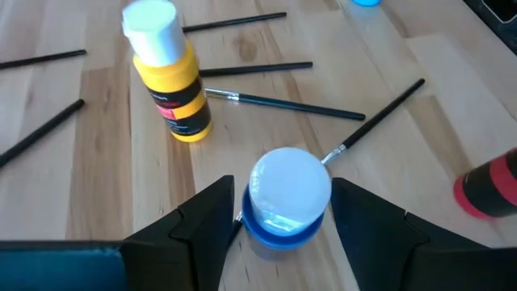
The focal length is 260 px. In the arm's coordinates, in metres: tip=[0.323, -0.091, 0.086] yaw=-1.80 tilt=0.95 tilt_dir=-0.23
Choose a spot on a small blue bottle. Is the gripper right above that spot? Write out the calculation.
Small blue bottle: pixel (287, 201)
Where the gripper would land: (284, 193)
Offset right in the image ~ -0.001 m
Offset up in the image ~ -0.014 m
Image right, in the arm's axes = (cos(yaw), sin(yaw)) = (cos(-1.80), sin(-1.80)) = (-0.227, -0.974)
Image up, in the arm's axes = (-sin(yaw), cos(yaw)) = (0.974, -0.227)
Move = offset right * image right + offset up * image up = -0.001 * (-0.227, -0.974) + (-0.014) * (0.974, -0.227) = (-0.013, 0.004) m
New position = tip + move = (0.323, -0.091) + (-0.013, 0.004) = (0.310, -0.087) m
Length of the move = sqrt((-0.013)**2 + 0.004**2) = 0.014 m
Lined up (within 0.02 m)? 0.014 < 0.02, so yes
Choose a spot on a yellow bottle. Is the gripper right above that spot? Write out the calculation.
Yellow bottle: pixel (174, 77)
Where the gripper would land: (284, 193)
Offset right in the image ~ -0.056 m
Offset up in the image ~ 0.066 m
Image right, in the arm's axes = (cos(yaw), sin(yaw)) = (cos(-1.80), sin(-1.80)) = (-0.227, -0.974)
Image up, in the arm's axes = (-sin(yaw), cos(yaw)) = (0.974, -0.227)
Move = offset right * image right + offset up * image up = -0.056 * (-0.227, -0.974) + 0.066 * (0.974, -0.227) = (0.077, 0.040) m
New position = tip + move = (0.323, -0.091) + (0.077, 0.040) = (0.400, -0.051) m
Length of the move = sqrt(0.077**2 + 0.040**2) = 0.087 m
Lined up (within 0.02 m)? 0.087 >= 0.02, so no
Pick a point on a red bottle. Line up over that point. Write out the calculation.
Red bottle: pixel (489, 186)
Where the gripper would land: (284, 193)
Offset right in the image ~ 0.128 m
Offset up in the image ~ 0.024 m
Image right, in the arm's axes = (cos(yaw), sin(yaw)) = (cos(-1.80), sin(-1.80)) = (-0.227, -0.974)
Image up, in the arm's axes = (-sin(yaw), cos(yaw)) = (0.974, -0.227)
Move = offset right * image right + offset up * image up = 0.128 * (-0.227, -0.974) + 0.024 * (0.974, -0.227) = (-0.006, -0.130) m
New position = tip + move = (0.323, -0.091) + (-0.006, -0.130) = (0.317, -0.221) m
Length of the move = sqrt((-0.006)**2 + (-0.130)**2) = 0.130 m
Lined up before the move (within 0.02 m)? 0.130 >= 0.02, so no
